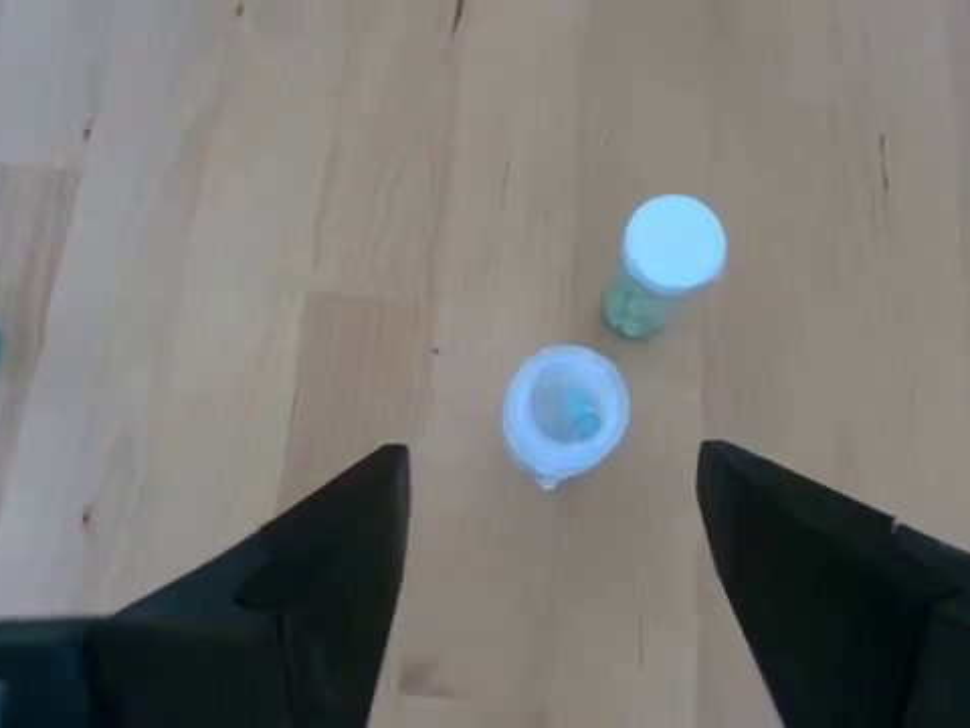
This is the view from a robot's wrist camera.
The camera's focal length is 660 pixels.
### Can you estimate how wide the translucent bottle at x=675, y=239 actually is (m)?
Around 0.02 metres

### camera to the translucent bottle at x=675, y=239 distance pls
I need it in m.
Around 0.17 metres

